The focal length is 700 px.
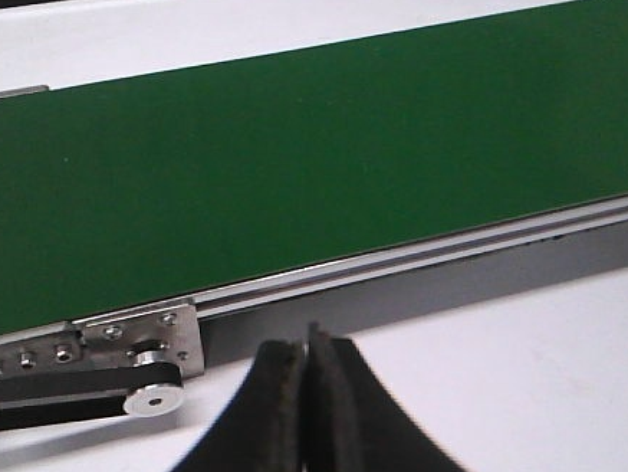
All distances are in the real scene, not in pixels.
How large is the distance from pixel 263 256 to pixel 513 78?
18.2 centimetres

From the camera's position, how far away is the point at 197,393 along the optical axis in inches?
14.12

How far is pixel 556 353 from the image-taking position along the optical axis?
0.373m

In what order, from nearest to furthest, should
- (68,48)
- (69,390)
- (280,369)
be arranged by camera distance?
(280,369), (69,390), (68,48)

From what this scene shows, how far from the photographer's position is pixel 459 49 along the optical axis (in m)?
0.412

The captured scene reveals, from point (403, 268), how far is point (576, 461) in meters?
0.122

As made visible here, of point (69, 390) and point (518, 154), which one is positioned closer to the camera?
point (69, 390)

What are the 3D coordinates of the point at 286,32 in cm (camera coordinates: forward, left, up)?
(53.4, 2.1, 15.5)

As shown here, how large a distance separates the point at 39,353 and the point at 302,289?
11.8 cm

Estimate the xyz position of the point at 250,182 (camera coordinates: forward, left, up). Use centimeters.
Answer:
(34.9, 3.1, 2.7)

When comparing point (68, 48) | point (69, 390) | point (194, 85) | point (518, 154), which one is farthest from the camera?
point (68, 48)

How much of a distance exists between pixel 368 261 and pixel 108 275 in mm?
118

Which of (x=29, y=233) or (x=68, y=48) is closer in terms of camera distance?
(x=29, y=233)

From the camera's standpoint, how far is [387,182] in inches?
13.76

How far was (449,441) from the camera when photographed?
1.129 ft

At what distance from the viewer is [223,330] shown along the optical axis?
1.246 feet

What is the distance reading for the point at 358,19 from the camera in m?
0.545

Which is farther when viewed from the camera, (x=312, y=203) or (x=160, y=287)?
(x=312, y=203)

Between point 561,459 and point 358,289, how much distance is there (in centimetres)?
13.1

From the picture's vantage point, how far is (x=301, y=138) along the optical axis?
36.7 cm

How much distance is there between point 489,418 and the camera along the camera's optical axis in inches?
13.84

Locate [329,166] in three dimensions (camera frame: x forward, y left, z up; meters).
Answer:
(0.356, -0.008, 0.035)

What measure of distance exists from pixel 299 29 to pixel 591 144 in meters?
0.255
